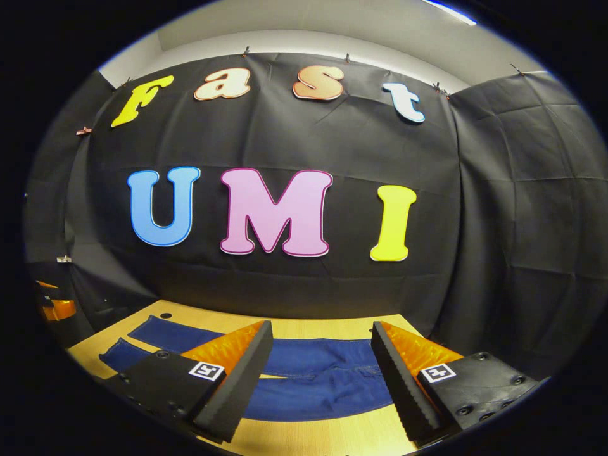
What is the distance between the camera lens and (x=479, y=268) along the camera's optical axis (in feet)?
2.123

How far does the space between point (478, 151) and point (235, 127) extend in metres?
1.110

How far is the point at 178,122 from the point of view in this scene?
603mm

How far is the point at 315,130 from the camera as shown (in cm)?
65.7

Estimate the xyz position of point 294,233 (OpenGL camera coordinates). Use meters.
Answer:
(-0.032, -0.020, -0.667)

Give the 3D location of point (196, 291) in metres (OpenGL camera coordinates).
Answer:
(-0.430, -0.275, -0.686)

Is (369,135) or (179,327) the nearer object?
(179,327)

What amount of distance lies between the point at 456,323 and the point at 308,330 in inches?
29.17

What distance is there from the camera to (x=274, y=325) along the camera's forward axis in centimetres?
66.1

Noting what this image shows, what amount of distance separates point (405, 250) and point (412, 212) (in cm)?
17.3

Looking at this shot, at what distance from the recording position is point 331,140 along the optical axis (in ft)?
2.176

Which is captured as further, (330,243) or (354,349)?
(330,243)

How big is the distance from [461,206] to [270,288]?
947mm

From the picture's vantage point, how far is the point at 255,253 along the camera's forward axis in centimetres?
67.5

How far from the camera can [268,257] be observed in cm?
68.0

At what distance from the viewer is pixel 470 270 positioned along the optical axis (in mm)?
690

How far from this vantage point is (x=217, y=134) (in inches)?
25.56

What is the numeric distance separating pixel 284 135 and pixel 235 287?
64.4 cm

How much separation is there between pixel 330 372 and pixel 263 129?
2.890ft

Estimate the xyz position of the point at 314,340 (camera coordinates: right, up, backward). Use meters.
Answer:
(0.027, -0.407, -0.559)
